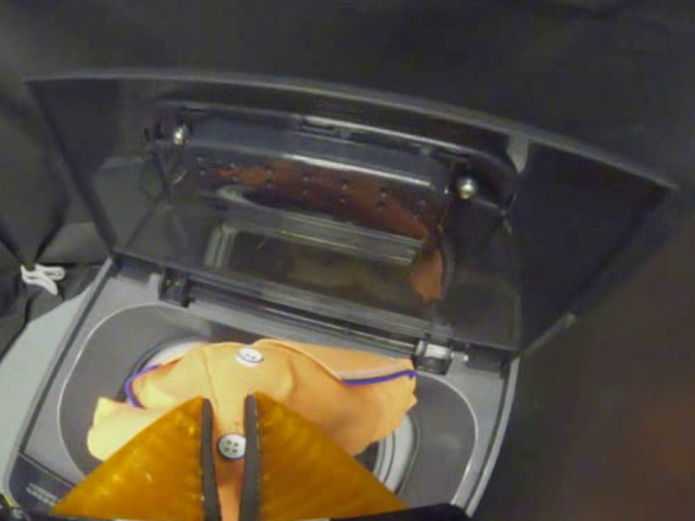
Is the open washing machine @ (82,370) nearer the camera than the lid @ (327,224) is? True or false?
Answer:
false
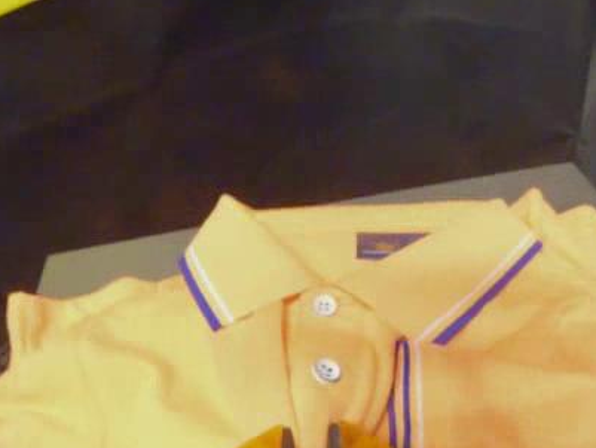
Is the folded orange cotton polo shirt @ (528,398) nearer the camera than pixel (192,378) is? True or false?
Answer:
true
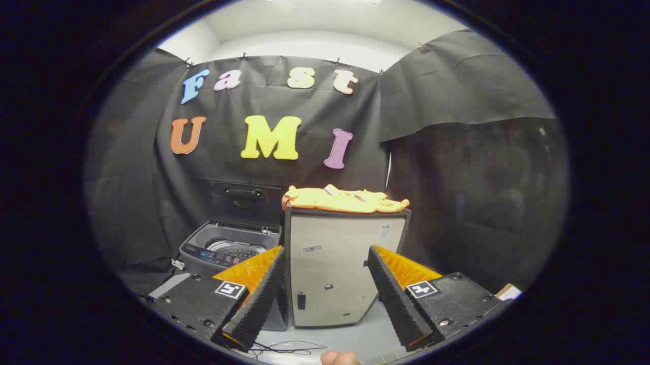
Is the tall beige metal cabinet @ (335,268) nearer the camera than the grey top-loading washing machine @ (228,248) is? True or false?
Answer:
true
